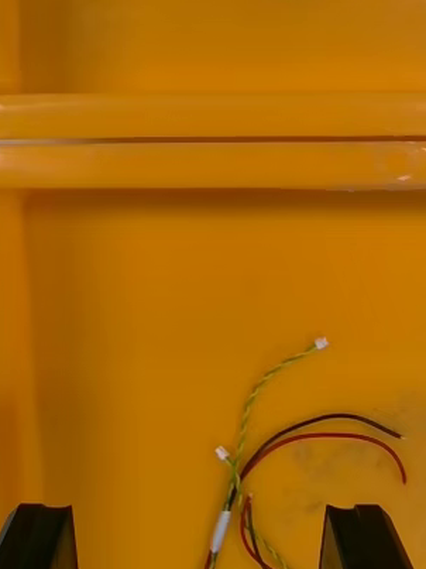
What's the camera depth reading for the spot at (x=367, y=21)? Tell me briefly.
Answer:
The depth at the spot at (x=367, y=21) is 233 mm.
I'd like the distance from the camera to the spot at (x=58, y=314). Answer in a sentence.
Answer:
The camera is separated from the spot at (x=58, y=314) by 267 mm.
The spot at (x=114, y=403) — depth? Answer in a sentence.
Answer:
The spot at (x=114, y=403) lies at roughly 276 mm from the camera.
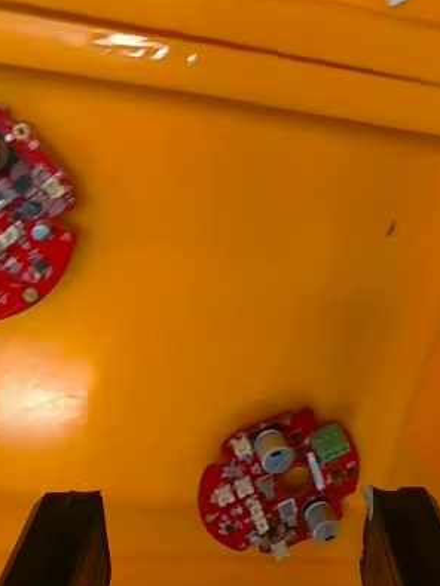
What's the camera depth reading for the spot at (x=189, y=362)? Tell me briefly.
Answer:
The depth at the spot at (x=189, y=362) is 295 mm.
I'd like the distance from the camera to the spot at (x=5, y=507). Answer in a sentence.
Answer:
The camera is separated from the spot at (x=5, y=507) by 328 mm.
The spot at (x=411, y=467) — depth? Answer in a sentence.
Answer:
The spot at (x=411, y=467) lies at roughly 320 mm from the camera.
